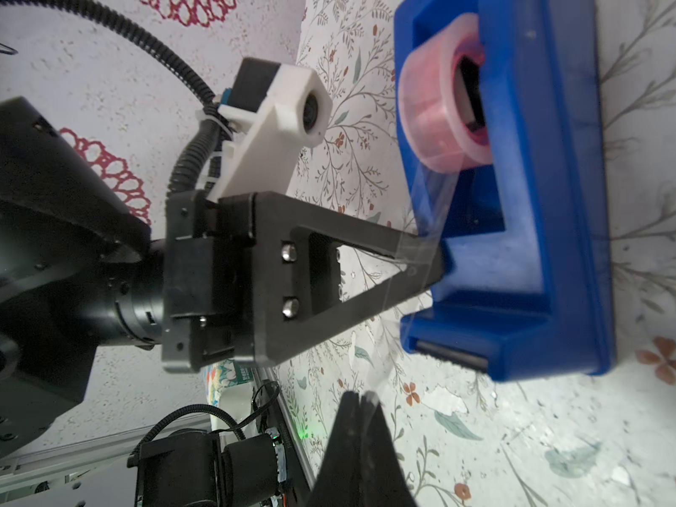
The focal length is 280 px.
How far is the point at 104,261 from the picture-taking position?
14.3cm

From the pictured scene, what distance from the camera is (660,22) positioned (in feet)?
0.312

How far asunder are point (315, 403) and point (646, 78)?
0.334 metres

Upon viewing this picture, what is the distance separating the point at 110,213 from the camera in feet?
0.411

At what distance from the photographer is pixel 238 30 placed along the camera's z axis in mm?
453

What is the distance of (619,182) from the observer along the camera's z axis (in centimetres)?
10.3

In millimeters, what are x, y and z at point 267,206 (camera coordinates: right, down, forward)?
(-27, -17, 112)

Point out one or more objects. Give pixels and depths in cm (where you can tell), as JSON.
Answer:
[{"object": "clear tape strip", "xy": [419, 246]}, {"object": "pink-cored tape roll", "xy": [439, 109], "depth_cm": 9.4}]

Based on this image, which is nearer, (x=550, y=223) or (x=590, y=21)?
(x=550, y=223)

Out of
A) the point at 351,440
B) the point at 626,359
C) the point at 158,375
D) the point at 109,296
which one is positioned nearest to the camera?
the point at 351,440

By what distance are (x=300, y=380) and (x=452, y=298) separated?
0.922 ft

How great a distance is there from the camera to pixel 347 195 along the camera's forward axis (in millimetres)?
281

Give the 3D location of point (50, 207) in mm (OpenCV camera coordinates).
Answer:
(-103, -16, 111)

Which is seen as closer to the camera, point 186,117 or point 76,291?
point 76,291

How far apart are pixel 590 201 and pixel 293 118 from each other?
13.1cm

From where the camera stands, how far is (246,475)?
0.316 meters

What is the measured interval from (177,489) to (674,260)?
37.2 cm

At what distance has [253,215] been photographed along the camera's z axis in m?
0.112
